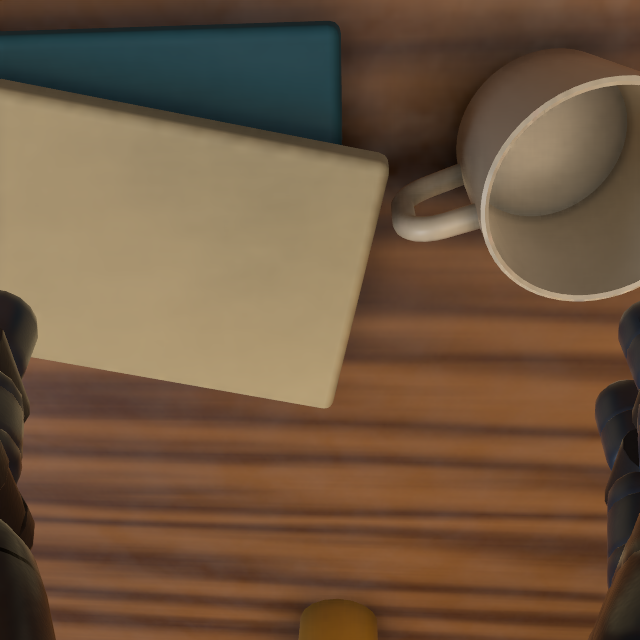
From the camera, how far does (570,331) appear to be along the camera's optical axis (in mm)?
364

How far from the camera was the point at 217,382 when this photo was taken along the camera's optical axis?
1.046ft

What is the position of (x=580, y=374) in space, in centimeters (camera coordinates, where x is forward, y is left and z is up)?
(38.1, -16.7, -3.5)

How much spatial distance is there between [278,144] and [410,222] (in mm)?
65

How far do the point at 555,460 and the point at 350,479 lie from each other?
0.15m

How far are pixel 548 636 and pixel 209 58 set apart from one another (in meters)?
0.54

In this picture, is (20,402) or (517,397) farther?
(517,397)

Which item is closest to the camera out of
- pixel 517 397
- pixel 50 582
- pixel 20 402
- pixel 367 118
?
pixel 20 402

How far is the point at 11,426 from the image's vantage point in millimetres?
103

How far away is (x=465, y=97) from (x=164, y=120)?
148 mm

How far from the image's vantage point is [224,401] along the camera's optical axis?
1.345 feet

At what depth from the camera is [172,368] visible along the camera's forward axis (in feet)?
1.03

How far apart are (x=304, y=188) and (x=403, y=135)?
80 mm

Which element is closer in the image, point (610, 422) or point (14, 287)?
point (610, 422)

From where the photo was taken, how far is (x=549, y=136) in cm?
29.9

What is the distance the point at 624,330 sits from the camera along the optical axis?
0.421ft

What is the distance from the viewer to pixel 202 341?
0.30 meters

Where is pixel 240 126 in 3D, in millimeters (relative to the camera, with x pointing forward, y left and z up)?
(262, 35, 85)

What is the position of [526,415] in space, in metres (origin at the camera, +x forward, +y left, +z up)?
(0.401, -0.139, -0.064)

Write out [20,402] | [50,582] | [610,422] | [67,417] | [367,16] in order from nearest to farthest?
[20,402] → [610,422] → [367,16] → [67,417] → [50,582]

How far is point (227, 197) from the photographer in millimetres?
264

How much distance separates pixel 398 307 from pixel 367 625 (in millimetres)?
308

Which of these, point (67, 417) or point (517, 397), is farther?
point (67, 417)
